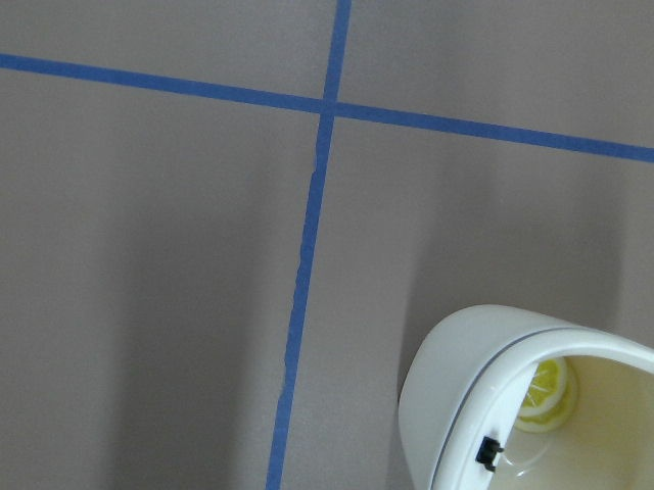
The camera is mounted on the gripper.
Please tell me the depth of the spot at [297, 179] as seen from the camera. 13.0 inches.
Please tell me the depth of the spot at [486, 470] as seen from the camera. 8.1 inches.
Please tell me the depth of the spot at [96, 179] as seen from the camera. 13.0 inches.
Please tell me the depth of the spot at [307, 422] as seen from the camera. 13.1 inches.
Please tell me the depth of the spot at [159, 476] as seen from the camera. 13.0 inches.
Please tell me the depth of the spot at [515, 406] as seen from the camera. 8.1 inches.
